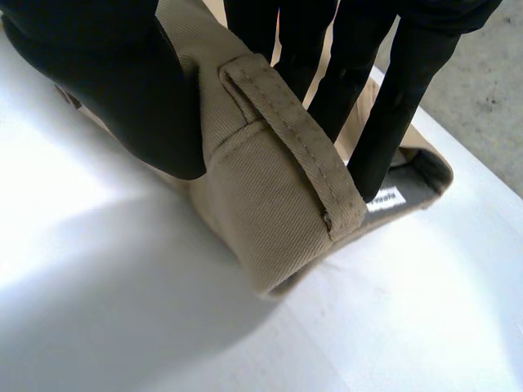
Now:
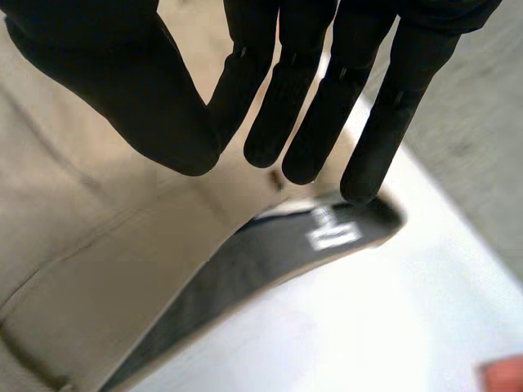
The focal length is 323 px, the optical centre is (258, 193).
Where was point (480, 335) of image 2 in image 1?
out of view
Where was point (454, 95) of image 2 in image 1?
[475, 50]
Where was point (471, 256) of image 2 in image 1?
[512, 213]
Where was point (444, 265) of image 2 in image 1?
[490, 223]
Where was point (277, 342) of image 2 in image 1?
[355, 308]
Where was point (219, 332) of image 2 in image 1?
[299, 302]
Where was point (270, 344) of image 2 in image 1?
[349, 310]
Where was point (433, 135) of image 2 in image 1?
[455, 95]
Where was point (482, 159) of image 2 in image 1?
[511, 114]
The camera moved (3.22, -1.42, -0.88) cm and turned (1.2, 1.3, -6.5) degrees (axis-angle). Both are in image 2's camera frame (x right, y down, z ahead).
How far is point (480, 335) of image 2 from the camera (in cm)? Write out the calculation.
Same point in image 1: out of view, so can't triangulate
Depth by eye ≈ 33.5 cm
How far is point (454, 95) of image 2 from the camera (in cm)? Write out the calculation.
Same point in image 1: (475, 50)
Lens distortion: small
Corrected for the turn = (475, 50) rotated by (-1.2, -1.3, 6.5) degrees = (477, 84)
Disparity in x = 477 - 454 = 23 px
Pixels from centre = 477 - 258 = 219 px
Depth = (focal length * move right - pixels from centre * move ahead) / disparity = (323 * 3.22 - 219 * (-0.88)) / 23 = (1040.06 - (-192.72)) / 23 = 1232.78 / 23 = 53.6 cm
